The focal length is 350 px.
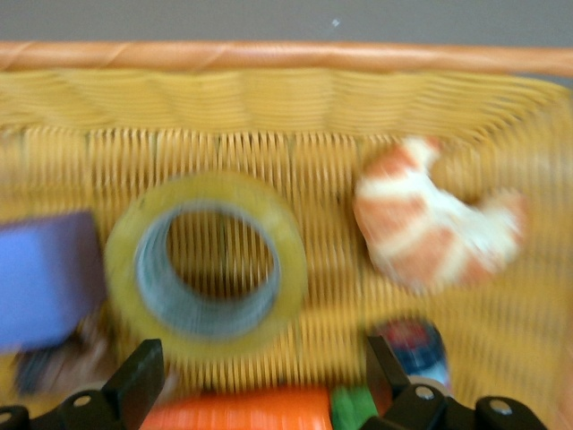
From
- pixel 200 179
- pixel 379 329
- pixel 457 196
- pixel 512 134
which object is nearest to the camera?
pixel 200 179

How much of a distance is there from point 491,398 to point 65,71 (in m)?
0.205

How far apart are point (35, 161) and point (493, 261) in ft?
0.928

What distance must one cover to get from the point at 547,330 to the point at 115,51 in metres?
0.273

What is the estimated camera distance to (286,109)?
191 millimetres

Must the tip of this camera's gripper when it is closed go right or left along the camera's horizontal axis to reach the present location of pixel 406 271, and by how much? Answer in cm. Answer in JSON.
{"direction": "right", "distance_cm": 7.8}

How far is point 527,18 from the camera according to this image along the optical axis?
0.706 ft

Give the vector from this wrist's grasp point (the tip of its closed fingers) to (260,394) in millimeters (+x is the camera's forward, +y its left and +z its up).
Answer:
(83, 9, -68)

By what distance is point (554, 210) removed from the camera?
0.189 metres

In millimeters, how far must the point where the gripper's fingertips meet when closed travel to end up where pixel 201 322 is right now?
63

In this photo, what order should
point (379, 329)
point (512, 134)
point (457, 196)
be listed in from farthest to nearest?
point (379, 329)
point (457, 196)
point (512, 134)

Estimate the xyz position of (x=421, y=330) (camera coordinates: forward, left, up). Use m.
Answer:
(0.227, -0.087, -0.075)

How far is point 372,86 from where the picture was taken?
169 mm

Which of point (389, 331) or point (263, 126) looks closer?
point (263, 126)

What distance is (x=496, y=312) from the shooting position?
229 mm

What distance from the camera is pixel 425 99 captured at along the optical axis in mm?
180

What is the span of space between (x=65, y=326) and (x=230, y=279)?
0.099 metres

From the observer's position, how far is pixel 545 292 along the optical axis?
201 millimetres

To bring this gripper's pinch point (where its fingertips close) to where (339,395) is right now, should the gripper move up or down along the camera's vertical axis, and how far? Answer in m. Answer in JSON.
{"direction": "down", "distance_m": 0.061}

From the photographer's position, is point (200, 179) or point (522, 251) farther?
point (522, 251)

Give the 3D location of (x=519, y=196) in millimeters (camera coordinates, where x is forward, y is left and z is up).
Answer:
(199, -134, 11)

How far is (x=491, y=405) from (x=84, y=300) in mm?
211

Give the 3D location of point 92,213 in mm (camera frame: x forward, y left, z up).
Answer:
(227, 129, 2)

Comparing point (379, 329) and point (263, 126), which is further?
point (379, 329)

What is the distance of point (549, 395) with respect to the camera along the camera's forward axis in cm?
20.7

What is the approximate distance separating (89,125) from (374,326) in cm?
23.0

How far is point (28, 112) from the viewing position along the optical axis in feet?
0.625
